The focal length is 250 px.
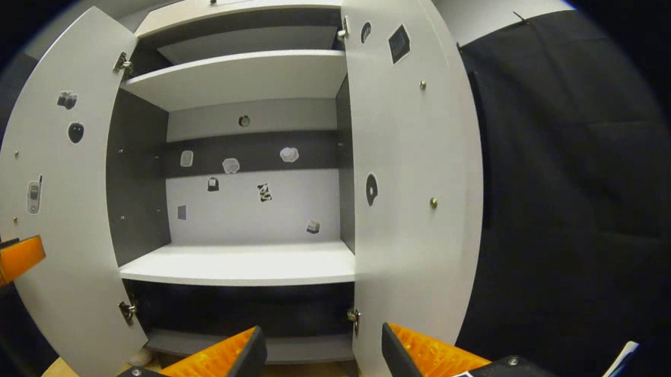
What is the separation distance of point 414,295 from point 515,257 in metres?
0.793

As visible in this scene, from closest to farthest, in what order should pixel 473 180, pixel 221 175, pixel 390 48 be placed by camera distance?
pixel 473 180
pixel 390 48
pixel 221 175

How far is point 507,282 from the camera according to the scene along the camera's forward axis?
26.79 inches

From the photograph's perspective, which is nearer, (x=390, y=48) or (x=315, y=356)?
(x=390, y=48)

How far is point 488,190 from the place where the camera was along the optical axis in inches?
33.41

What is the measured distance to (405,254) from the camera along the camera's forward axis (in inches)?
8.59

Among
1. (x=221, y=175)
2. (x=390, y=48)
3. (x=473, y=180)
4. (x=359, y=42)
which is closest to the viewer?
(x=473, y=180)

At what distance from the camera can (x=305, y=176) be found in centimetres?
68.0

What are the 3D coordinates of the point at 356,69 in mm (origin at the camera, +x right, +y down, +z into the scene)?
(37, -222, 354)

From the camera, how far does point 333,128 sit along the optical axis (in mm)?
695

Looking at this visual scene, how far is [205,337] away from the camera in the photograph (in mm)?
389

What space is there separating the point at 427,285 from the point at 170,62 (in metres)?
0.867

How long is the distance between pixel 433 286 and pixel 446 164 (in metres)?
0.106

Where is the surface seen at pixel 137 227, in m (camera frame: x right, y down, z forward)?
(-0.475, 0.092, 0.434)

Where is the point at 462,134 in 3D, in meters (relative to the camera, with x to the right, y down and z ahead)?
(0.081, -0.040, 0.136)

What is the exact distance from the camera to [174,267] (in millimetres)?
385

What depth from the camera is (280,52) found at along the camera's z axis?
0.422 metres

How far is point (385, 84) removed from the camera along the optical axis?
25.1 centimetres

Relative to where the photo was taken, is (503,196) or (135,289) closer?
(135,289)

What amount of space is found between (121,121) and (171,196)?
1.059ft

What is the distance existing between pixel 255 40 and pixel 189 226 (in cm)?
65.3

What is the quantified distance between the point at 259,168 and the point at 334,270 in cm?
40.2

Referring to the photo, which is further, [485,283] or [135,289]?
[485,283]
